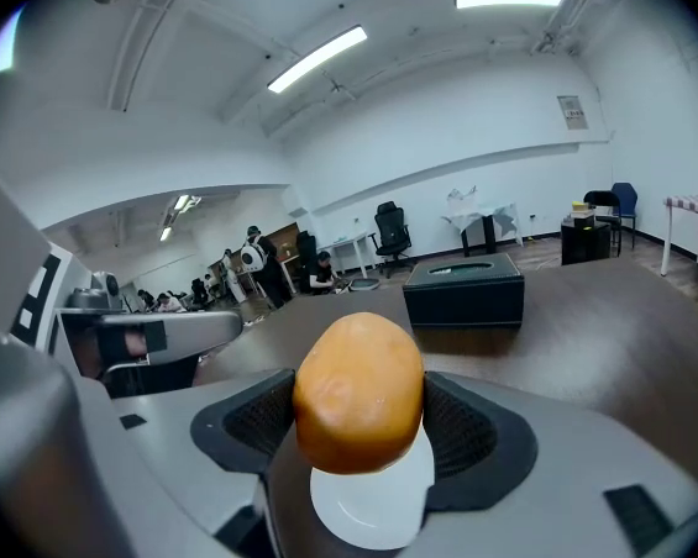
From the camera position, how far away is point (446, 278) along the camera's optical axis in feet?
1.019

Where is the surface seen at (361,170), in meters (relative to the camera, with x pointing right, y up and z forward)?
(0.213, 1.972, 3.152)

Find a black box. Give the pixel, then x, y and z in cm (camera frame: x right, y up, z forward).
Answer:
(462, 291), at (18.9, -2.1, 28.2)

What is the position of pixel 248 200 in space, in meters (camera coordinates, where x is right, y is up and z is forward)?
(-2.681, 2.095, 4.518)

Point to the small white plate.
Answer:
(372,509)

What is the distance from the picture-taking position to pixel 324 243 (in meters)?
4.074

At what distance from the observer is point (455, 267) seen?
34.1cm

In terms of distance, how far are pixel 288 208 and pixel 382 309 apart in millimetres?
3991

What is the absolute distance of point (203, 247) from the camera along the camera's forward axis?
6499 millimetres

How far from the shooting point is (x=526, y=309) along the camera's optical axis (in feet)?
0.891

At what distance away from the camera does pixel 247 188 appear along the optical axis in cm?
292.0

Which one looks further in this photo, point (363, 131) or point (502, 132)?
point (363, 131)

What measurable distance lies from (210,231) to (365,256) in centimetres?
580.3

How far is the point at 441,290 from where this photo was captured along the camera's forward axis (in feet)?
0.992

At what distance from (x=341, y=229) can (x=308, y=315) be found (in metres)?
3.411

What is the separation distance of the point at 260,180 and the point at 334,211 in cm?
153.9

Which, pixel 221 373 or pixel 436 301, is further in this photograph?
pixel 221 373

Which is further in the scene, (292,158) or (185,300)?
(185,300)

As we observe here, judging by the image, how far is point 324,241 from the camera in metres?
4.071
